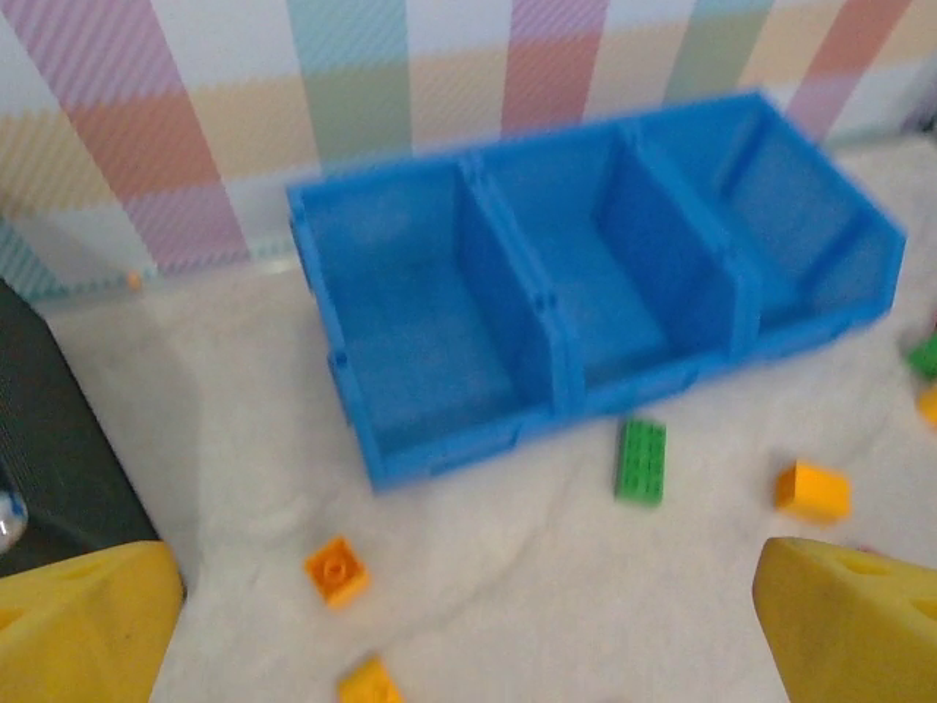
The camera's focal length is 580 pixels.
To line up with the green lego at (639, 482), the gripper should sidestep right.
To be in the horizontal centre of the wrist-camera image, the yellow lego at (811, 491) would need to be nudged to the left.
